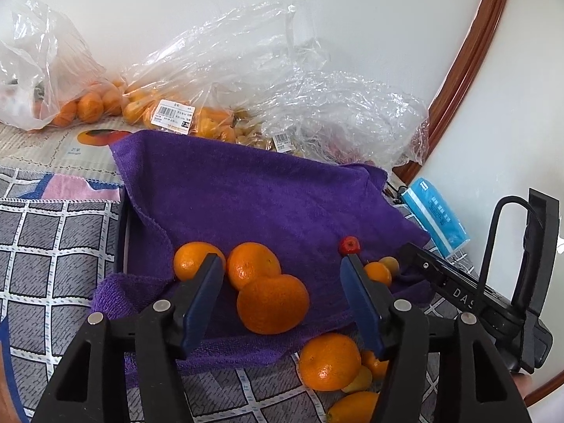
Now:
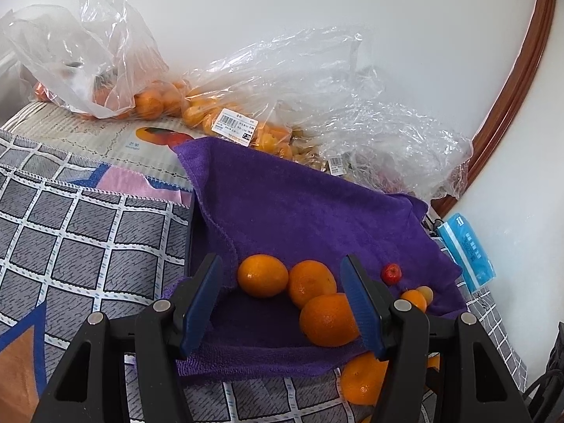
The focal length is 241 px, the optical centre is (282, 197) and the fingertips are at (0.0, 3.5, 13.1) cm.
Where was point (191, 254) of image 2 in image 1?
[127, 250]
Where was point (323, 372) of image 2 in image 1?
[276, 360]
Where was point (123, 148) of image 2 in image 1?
[65, 155]
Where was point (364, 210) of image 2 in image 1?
[316, 184]
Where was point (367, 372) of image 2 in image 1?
[322, 356]
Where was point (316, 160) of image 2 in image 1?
[259, 138]
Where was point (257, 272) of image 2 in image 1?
[189, 260]
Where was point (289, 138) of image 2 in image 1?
[231, 120]
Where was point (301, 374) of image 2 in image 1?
[252, 363]
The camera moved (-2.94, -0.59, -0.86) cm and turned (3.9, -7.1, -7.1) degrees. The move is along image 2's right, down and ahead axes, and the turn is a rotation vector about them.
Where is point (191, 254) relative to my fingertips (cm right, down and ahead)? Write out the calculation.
Match in image 1: (127, 250)
Lens distortion: too large to triangulate
Estimated depth ≈ 14.0 cm
Right of the camera ≈ -5.7 cm
Down from the camera ≈ 3.6 cm
Offset = (right, down, depth) - fingertips = (-5.7, 3.6, 14.0) - (0.0, 3.5, 13.1) = (-5.7, 0.1, 0.9) cm
Between the fingers? no
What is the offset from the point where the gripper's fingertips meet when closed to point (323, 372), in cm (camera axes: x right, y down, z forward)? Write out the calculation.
Match in image 1: (276, 360)
Lens distortion: too large to triangulate
Estimated depth ≈ 12.8 cm
Right of the camera ≈ 2.8 cm
Down from the camera ≈ 11.7 cm
Offset = (right, down, depth) - fingertips = (2.8, 11.7, 12.8) - (0.0, 3.5, 13.1) = (2.8, 8.2, -0.3) cm
Between the fingers? no
